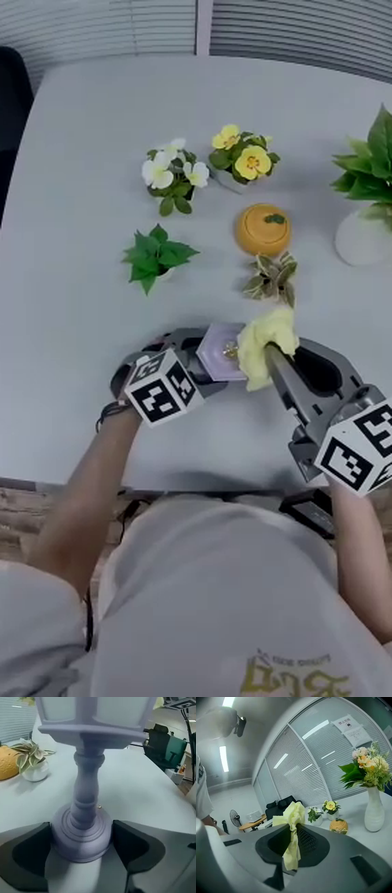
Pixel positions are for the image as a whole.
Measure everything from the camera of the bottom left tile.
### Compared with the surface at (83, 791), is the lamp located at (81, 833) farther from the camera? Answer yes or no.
yes

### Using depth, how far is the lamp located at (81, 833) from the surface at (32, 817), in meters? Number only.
0.073

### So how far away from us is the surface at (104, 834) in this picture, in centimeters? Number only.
10.8

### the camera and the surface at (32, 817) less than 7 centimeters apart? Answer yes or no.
no

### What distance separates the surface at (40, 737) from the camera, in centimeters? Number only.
24.6

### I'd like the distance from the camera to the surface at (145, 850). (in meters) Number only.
0.072

